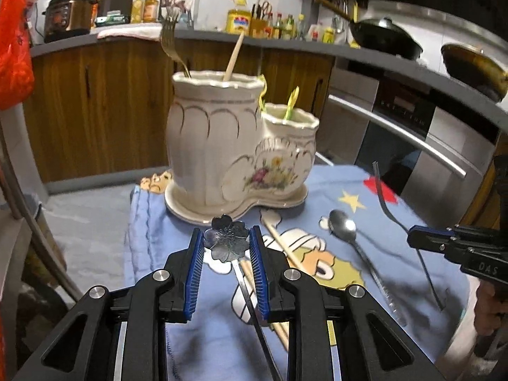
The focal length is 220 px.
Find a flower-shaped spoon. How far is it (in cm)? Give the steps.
Position in the image: (227, 239)
Endpoints: (218, 260), (235, 220)
Size in the image = √((235 - 218)² + (260 - 220)²) = 43 px
Real size ≈ 2.5 cm
Distance = focal length · real size / size in the image = 220 · 2.5 / 43 = 12.8 cm
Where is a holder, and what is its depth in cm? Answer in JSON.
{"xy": [228, 146], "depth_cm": 17.4}
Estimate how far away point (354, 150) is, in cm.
60.4
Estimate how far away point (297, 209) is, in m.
0.279
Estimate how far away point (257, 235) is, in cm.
11.0
